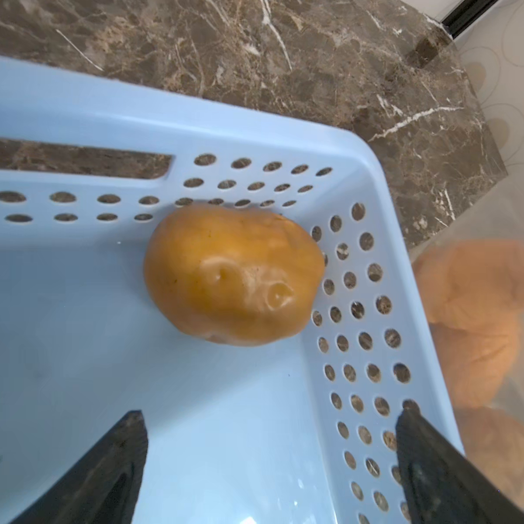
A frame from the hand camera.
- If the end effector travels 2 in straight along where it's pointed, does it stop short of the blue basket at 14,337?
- nope
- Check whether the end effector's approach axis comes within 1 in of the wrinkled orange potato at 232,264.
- nope
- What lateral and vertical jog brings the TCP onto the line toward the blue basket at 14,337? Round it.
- left by 4 in / up by 0 in
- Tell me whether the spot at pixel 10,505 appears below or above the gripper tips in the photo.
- below
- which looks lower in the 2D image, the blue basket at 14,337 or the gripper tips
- the gripper tips
